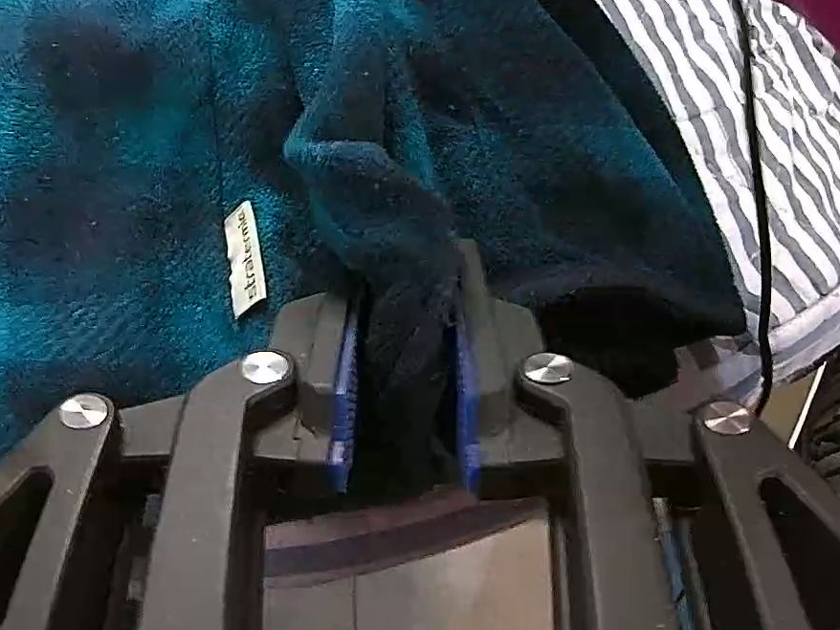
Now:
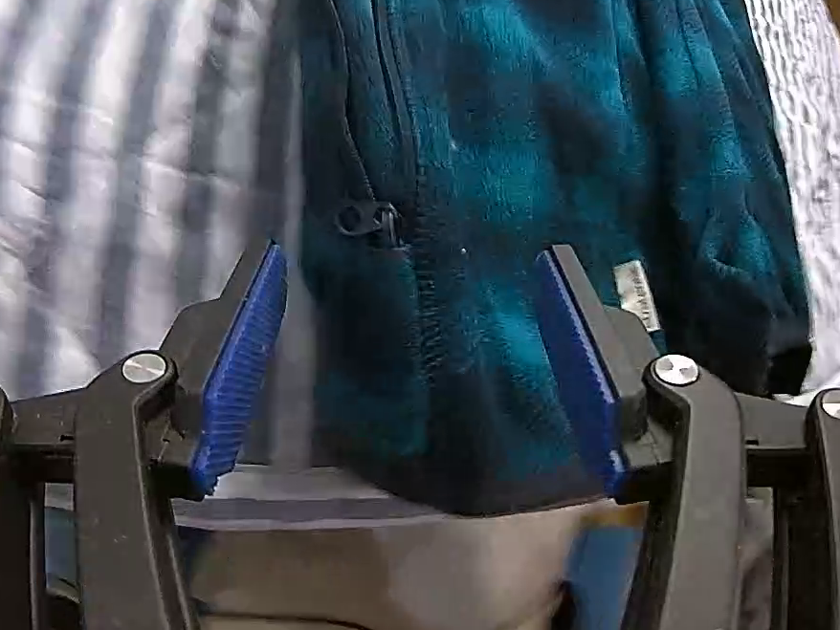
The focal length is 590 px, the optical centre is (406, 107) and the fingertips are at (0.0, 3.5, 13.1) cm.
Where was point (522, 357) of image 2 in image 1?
out of view
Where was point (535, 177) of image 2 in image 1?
[14, 125]
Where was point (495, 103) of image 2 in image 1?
out of view
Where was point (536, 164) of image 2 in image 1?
[16, 110]
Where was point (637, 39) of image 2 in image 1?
out of view
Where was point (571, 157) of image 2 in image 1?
[76, 88]
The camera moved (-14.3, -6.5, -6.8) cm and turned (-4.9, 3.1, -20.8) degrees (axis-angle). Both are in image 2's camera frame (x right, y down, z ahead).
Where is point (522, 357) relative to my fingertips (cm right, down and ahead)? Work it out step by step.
Match in image 1: out of view, so can't triangulate
Depth by eye ≈ 15.5 cm
Right of the camera ≈ 3.3 cm
Down from the camera ≈ 7.2 cm
From the fingertips = (right, down, depth) − fingertips = (3.3, 7.2, 15.5) − (0.0, 3.5, 13.1) = (3.3, 3.7, 2.4) cm
Would the fingertips close on that exact spot? no
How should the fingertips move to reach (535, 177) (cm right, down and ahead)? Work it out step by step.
Match in image 1: (14, 125)
Lens distortion: too large to triangulate
Depth by eye ≈ 19.4 cm
Right of the camera = (x − centre x) × depth ÷ focal length = (535 − 406) × 19.4 ÷ 590 = 4.2 cm
Down from the camera = (y − centre y) × depth ÷ focal length = (177 − 107) × 19.4 ÷ 590 = 2.3 cm
From the fingertips = (right, down, depth) − fingertips = (4.2, 2.3, 19.4) − (0.0, 3.5, 13.1) = (4.2, -1.2, 6.3) cm
Would the fingertips close on that exact spot? no
